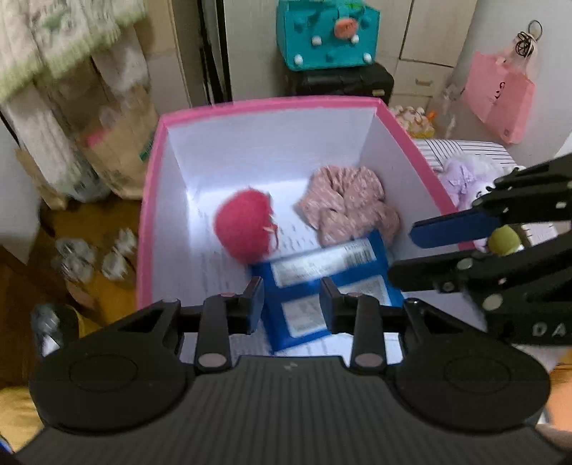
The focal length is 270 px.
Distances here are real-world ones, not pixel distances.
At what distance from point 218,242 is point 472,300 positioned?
0.228m

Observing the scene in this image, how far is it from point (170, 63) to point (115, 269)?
830mm

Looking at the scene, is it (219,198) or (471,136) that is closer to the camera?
(219,198)

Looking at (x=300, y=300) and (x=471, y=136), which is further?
(x=471, y=136)

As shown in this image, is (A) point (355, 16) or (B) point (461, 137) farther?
(B) point (461, 137)

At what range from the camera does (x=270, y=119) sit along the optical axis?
0.228 meters

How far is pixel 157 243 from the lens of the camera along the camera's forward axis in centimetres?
16.0

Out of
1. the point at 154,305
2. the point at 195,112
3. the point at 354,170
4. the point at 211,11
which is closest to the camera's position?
the point at 154,305

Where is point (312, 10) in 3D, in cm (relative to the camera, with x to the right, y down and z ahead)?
(6.6, -56.8, 55.4)

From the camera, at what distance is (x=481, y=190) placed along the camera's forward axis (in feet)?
0.865

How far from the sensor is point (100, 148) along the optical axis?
2.205ft

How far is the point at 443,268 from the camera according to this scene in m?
0.103

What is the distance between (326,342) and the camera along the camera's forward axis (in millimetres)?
212

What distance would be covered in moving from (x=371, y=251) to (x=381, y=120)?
125 millimetres

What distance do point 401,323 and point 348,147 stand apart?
0.218 meters

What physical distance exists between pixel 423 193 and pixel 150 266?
20.2 cm

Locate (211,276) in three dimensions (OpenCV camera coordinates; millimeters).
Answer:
(-73, 52, 240)

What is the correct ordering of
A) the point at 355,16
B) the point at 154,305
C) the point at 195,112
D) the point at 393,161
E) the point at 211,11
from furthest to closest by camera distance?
the point at 211,11
the point at 355,16
the point at 393,161
the point at 195,112
the point at 154,305

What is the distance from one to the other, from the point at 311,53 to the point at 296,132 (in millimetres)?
597

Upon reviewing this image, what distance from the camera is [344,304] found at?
0.366ft

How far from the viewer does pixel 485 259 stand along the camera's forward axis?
0.085m

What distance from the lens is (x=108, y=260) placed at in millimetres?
874

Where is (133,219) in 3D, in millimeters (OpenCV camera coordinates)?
(-679, -9, 1032)
